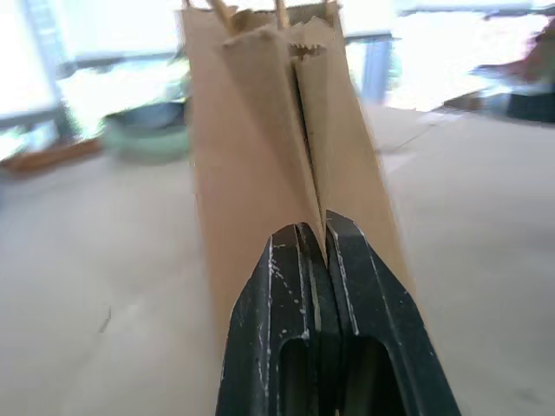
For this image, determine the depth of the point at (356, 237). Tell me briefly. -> 7.5 centimetres or so.
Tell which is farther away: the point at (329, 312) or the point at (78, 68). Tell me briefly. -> The point at (78, 68) is more distant.
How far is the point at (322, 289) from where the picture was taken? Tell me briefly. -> 6.6 centimetres, roughly.
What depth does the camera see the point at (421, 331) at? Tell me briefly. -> 5.8 centimetres, roughly.
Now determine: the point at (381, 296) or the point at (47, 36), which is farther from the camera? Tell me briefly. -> The point at (47, 36) is deeper.
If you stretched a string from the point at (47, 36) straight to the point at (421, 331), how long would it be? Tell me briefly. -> approx 79.0 centimetres
